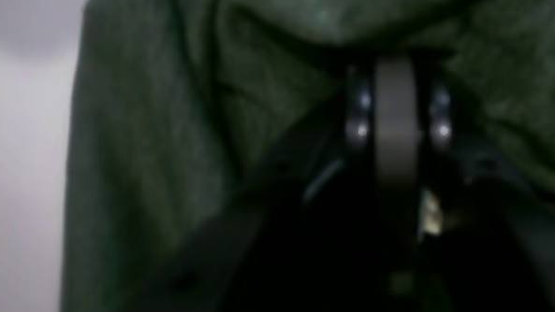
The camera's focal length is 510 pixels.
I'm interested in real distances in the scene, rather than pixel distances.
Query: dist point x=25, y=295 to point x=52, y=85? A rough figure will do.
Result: 6 centimetres.
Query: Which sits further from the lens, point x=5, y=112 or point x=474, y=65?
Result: Point x=5, y=112.
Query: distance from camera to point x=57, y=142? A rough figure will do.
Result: 16 centimetres.
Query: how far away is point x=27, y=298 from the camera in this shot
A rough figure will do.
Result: 16 centimetres.
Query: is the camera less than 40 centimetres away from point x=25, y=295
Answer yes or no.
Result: Yes.
